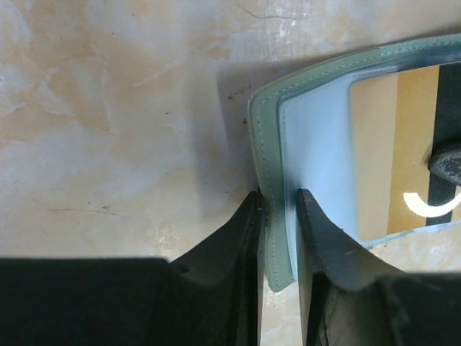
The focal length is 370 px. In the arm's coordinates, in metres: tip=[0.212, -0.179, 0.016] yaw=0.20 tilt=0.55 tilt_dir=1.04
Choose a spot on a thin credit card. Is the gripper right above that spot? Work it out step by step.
Thin credit card: at (416, 107)
Spot straight below the gripper: (280, 198)
Error right in the image ≈ 0.058 m
Error up in the image ≈ 0.032 m
Image right, in the arm's axes = (cos(yaw), sin(yaw)) = (cos(0.20), sin(0.20)) = (0.980, 0.199)
Image up, in the arm's axes = (-sin(yaw), cos(yaw)) = (-0.199, 0.980)
Move = error right × image right + error up × image up = 0.058 × (0.980, 0.199) + 0.032 × (-0.199, 0.980) = (0.050, 0.043) m
Goal = tip + move = (0.212, -0.179) + (0.050, 0.043) = (0.262, -0.136) m
Length of the move = √(0.050² + 0.043²) = 0.066 m
Lined up (within 0.02 m)? 0.066 ≥ 0.02, so no
